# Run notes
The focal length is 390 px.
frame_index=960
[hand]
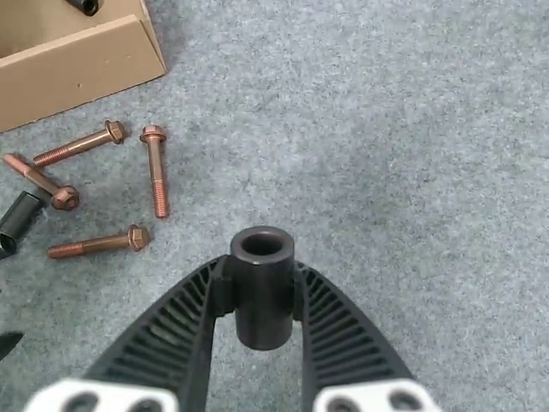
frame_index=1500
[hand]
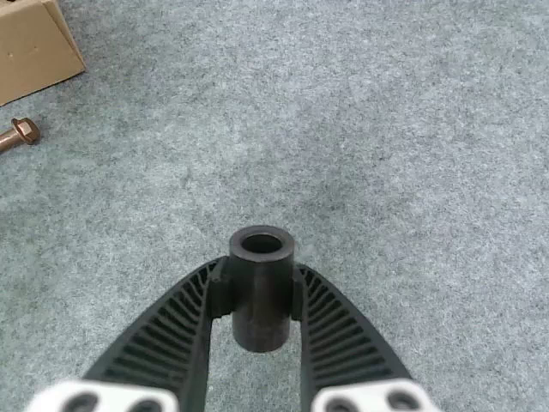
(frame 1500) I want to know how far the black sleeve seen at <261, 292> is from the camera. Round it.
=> Its depth is about 5 in.
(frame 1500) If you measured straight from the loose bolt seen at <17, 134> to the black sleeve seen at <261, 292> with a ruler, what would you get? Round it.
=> They're about 10 in apart.
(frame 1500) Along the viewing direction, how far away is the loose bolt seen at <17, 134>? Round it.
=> Around 11 in.
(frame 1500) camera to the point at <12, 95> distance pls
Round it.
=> Close to 11 in.
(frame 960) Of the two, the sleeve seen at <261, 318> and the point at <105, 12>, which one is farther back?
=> Farther: the point at <105, 12>
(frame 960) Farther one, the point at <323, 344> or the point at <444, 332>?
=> The more distant is the point at <444, 332>.
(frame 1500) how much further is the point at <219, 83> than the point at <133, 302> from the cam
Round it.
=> 2 in.
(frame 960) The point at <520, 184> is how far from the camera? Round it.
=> 12 in.
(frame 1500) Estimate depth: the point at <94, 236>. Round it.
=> The point at <94, 236> sits about 10 in away.
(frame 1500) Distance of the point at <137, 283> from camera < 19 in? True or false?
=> True
